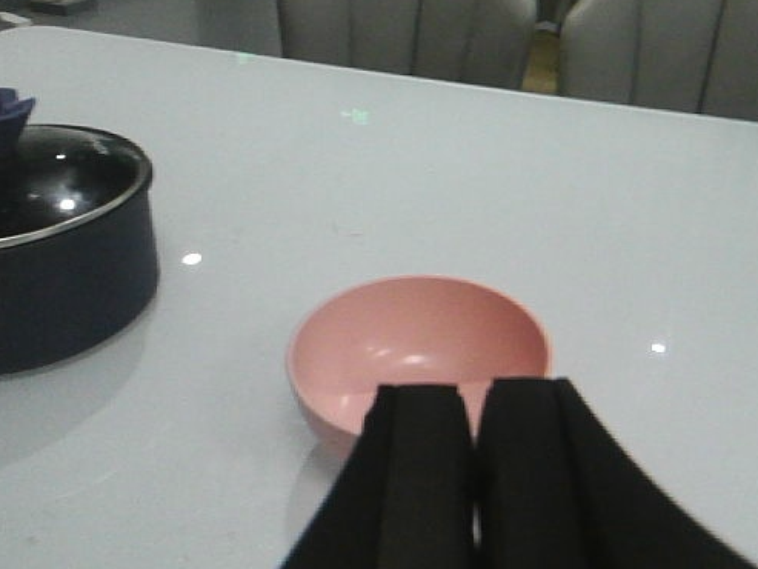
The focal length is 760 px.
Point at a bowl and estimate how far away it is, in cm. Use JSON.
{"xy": [411, 329], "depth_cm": 43.9}
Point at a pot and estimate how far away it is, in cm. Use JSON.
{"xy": [63, 249], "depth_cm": 41.5}
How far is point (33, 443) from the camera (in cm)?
39.5
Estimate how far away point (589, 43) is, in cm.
120.6
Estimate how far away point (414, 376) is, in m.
0.431
